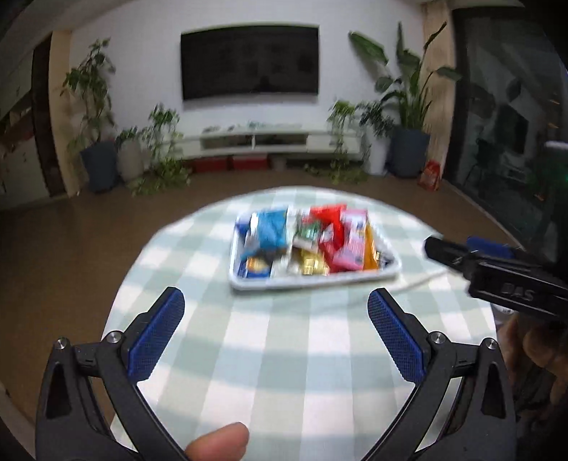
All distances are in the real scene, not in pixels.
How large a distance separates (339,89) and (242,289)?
2.26 m

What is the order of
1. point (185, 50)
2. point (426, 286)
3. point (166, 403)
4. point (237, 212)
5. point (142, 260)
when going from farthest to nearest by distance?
point (185, 50) > point (237, 212) > point (142, 260) > point (426, 286) > point (166, 403)

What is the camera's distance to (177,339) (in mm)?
242

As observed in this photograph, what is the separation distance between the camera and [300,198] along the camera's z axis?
57.6 centimetres

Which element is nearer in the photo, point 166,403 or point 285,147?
point 166,403

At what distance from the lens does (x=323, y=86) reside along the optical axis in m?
1.85

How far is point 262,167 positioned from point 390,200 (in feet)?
4.00

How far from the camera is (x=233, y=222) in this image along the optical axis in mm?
478

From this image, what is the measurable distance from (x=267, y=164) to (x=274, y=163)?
7.1 centimetres

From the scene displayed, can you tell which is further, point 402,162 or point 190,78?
point 402,162

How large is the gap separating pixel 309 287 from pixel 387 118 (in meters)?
2.14

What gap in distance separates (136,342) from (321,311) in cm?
26.5

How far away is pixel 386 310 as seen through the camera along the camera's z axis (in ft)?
0.29

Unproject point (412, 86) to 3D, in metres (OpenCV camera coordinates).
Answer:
(1.301, -1.426, 1.605)

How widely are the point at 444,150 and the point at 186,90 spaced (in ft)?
9.41

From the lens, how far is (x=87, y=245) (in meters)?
1.11

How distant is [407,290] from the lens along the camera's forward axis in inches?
12.45

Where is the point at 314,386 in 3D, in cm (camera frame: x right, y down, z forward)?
(3.5, 17.5, 20.3)

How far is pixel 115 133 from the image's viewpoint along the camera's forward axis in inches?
65.61

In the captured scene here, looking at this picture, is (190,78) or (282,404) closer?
(282,404)

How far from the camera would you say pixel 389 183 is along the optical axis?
1.96 m

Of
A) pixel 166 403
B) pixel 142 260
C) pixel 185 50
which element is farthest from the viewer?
pixel 185 50

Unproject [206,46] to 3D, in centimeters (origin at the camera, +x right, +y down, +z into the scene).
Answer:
(-71.4, -174.0, 146.3)
